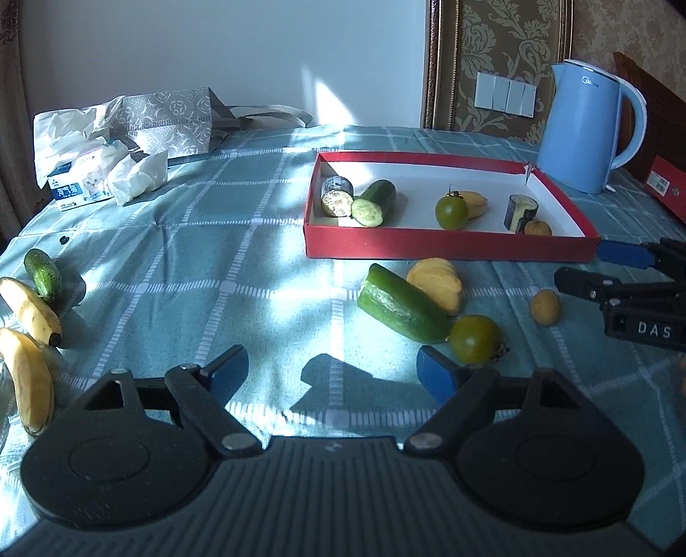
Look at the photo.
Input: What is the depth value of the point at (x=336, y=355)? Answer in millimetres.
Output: Looks like 205 millimetres.
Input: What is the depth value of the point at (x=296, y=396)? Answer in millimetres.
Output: Looks like 180 millimetres.
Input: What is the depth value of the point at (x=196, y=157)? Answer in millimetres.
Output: Looks like 496 millimetres.
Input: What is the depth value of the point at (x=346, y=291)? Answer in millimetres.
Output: Looks like 252 millimetres.
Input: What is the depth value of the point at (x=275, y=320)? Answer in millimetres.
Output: Looks like 228 millimetres.
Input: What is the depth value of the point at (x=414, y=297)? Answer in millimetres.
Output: Looks like 206 millimetres.
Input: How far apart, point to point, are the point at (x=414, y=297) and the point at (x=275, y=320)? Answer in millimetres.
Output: Around 100 millimetres.
